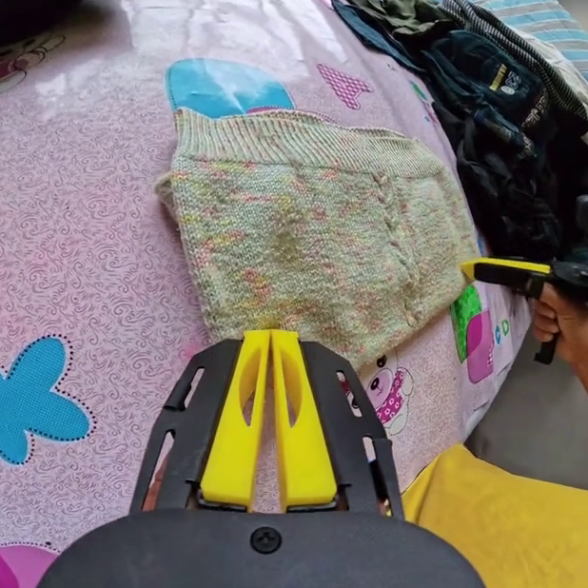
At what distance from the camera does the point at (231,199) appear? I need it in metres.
0.18m

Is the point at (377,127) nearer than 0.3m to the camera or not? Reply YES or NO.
NO

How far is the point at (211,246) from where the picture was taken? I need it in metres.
0.17m

